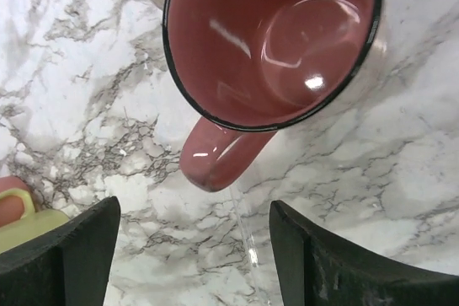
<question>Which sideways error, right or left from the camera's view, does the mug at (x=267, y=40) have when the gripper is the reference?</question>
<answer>right</answer>
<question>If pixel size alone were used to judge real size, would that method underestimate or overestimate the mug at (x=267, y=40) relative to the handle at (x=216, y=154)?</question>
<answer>underestimate</answer>
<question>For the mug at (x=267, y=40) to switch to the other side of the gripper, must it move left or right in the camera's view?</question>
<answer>left</answer>
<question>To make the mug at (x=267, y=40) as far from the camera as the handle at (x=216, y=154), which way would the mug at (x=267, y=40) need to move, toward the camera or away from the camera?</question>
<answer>toward the camera</answer>
